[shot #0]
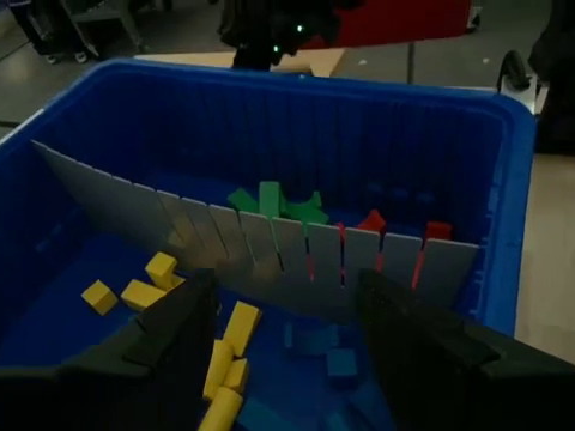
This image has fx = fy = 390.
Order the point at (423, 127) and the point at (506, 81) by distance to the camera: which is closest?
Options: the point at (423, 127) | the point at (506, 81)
the point at (423, 127)
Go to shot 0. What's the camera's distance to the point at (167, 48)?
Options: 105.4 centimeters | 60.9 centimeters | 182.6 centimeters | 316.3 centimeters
316.3 centimeters
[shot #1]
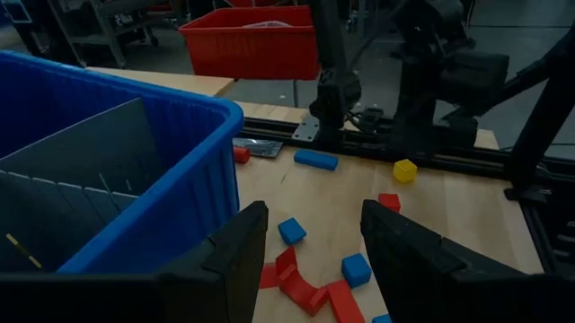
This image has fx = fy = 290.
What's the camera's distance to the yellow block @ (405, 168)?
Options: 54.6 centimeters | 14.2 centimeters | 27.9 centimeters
54.6 centimeters
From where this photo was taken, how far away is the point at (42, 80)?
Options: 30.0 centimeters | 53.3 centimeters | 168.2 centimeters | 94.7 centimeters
53.3 centimeters
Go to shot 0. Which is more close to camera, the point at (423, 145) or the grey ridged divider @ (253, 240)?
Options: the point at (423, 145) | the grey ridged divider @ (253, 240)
the grey ridged divider @ (253, 240)
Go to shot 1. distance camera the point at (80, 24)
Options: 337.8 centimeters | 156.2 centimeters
337.8 centimeters
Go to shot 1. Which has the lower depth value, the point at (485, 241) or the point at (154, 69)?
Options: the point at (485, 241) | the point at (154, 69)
the point at (485, 241)
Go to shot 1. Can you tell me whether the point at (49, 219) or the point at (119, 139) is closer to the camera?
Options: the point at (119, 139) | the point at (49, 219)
the point at (49, 219)
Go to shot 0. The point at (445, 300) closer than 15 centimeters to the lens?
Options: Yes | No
No
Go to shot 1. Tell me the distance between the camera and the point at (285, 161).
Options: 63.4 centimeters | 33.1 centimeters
63.4 centimeters
